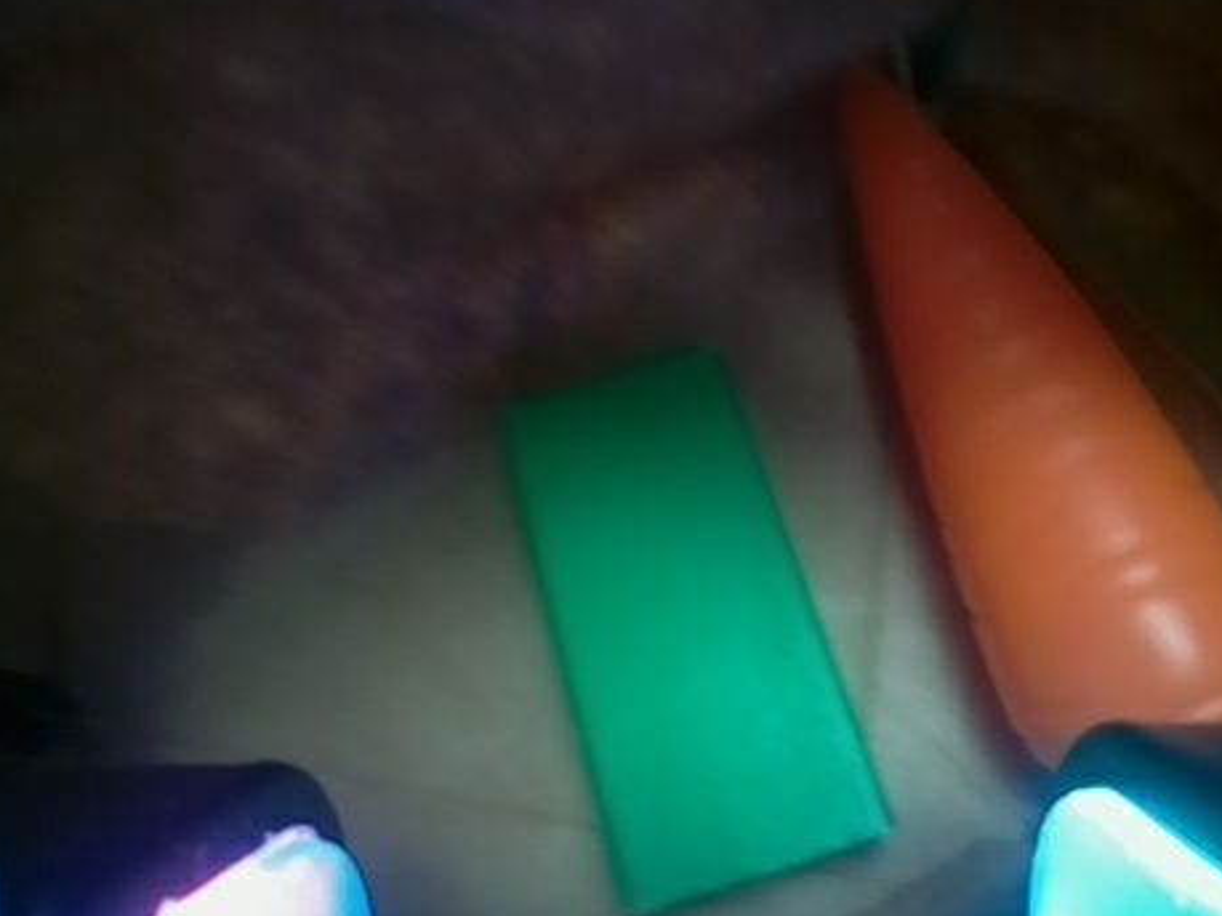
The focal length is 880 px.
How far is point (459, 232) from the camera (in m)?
0.11
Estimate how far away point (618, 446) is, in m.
0.11
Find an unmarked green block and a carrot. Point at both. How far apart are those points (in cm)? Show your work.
Unmarked green block: pixel (706, 693), depth ≈ 9.6 cm
Carrot: pixel (1119, 603), depth ≈ 8.4 cm
Offset across the image ≈ 4.1 cm
Depth offset = 9.6 - 8.4 = 1.2 cm
Distance = √(offset across the image² + depth offset²) = √(4.1² + 1.2²) = 4.3 cm
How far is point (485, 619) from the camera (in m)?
0.11
